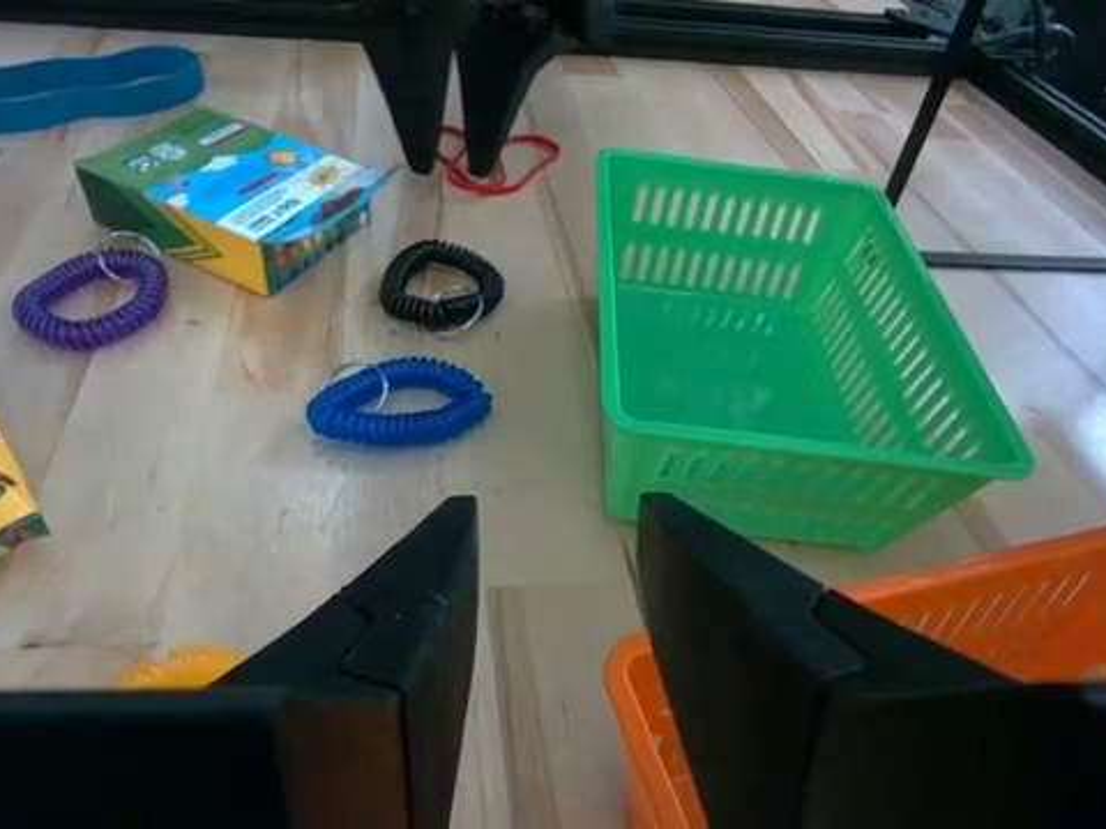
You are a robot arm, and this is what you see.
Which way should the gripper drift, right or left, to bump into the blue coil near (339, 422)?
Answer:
left
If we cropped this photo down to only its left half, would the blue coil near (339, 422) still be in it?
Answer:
yes
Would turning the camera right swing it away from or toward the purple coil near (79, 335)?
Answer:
away from
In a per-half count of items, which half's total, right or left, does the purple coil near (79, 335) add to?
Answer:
left
